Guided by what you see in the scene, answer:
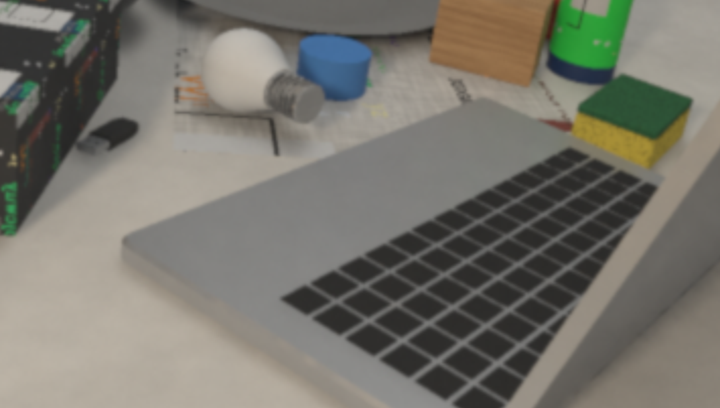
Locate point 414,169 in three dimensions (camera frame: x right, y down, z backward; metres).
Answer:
(0.032, -0.020, -0.601)

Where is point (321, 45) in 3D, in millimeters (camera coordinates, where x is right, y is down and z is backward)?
(-26, -107, -706)

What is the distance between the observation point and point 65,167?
0.575 m

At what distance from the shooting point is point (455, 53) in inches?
30.65

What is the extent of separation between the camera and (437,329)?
465mm

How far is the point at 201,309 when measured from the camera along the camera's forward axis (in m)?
0.474

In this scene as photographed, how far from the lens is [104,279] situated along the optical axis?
492 millimetres

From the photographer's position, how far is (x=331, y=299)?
0.478m

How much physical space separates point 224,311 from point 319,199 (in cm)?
10.9

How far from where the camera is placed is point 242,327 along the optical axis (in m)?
0.460

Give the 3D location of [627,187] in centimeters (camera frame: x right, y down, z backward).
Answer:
(16.3, -0.9, -61.7)

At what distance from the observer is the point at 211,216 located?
0.527 metres

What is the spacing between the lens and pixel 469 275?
0.508m
